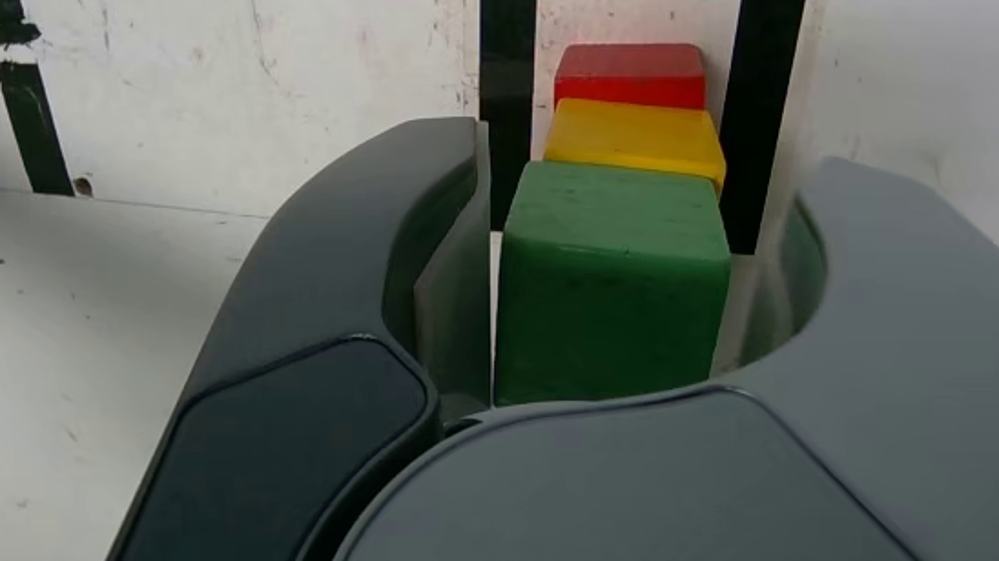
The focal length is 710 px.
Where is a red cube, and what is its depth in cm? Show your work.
Location: (611, 73)
Endpoints: (556, 76), (704, 76)
Span in the image = 704 - 556 = 148 px
True span ≈ 3.9 cm
Depth = focal length · true span / span in the image = 710 · 3.9 / 148 = 18.7 cm
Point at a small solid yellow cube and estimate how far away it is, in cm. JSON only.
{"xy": [607, 133], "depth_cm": 16.9}
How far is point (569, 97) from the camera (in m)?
0.197
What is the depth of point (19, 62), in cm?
27.0
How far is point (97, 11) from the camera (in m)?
0.255
